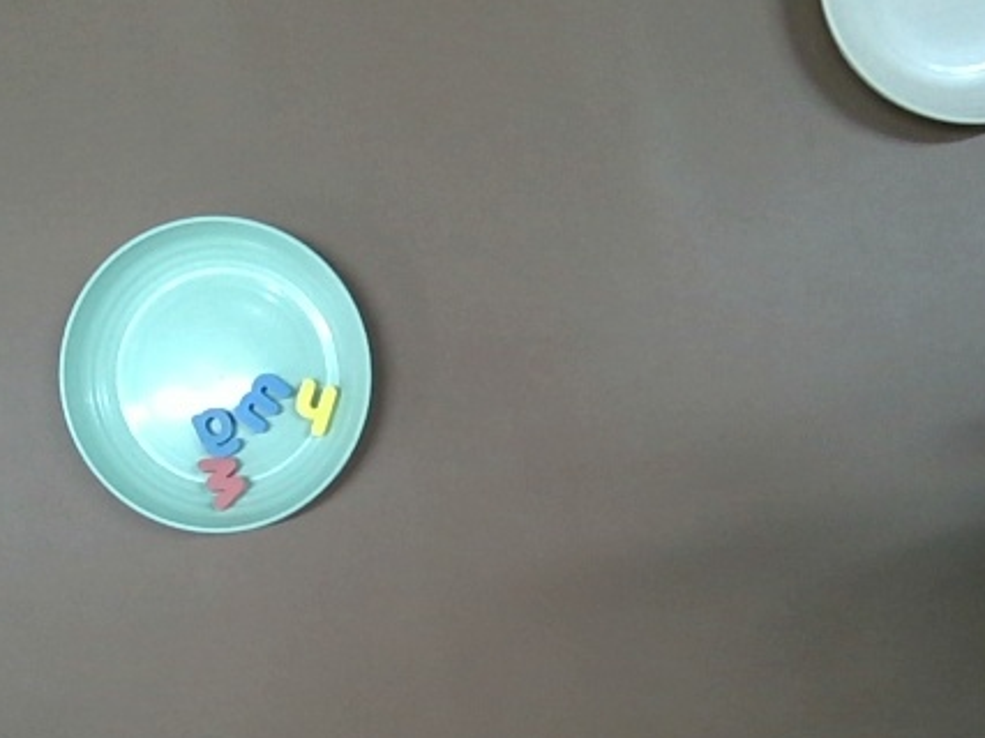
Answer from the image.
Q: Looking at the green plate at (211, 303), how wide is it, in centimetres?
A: 19.8 cm
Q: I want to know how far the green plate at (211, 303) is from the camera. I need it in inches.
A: 22.9 in
